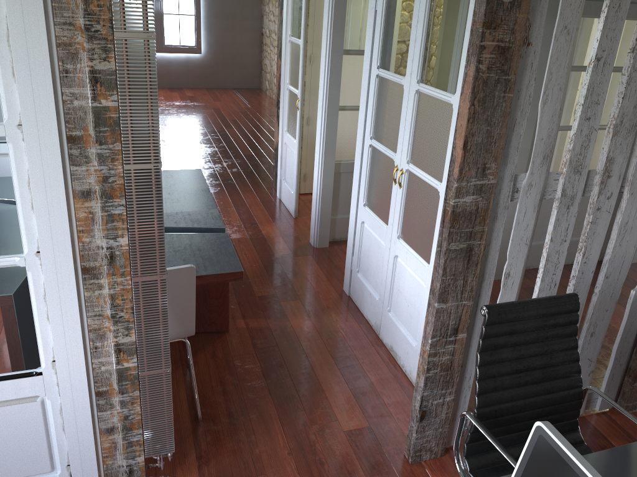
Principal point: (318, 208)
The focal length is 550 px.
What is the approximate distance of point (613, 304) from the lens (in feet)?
8.76

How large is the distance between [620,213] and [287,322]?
2.06 m

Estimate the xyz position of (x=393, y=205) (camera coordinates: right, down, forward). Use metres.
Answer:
(0.43, -0.01, 3.19)

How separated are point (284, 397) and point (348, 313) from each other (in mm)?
934

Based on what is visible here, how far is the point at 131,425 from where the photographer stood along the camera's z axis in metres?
2.10

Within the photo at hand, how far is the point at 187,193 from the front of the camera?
12.5 feet

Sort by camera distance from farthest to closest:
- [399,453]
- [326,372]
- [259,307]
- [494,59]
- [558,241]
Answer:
[259,307], [326,372], [399,453], [558,241], [494,59]

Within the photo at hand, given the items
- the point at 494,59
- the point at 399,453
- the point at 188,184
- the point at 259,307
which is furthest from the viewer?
the point at 188,184

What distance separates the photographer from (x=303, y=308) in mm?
3755

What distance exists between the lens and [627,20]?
4907 millimetres

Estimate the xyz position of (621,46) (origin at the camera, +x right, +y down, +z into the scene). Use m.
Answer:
(2.75, -1.46, 4.99)

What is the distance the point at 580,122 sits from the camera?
2186 millimetres

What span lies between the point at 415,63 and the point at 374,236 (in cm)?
115

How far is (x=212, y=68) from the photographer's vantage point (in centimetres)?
1114

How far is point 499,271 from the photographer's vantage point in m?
4.30

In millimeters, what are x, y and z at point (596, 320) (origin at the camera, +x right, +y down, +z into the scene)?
(1349, 550, 2676)

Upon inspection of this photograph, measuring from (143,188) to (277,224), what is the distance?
330 cm

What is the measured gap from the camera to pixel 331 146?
4.34 m

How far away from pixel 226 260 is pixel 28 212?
131cm

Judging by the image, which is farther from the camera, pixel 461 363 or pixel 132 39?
pixel 461 363

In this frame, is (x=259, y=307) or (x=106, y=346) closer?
(x=106, y=346)

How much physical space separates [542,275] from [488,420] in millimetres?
740
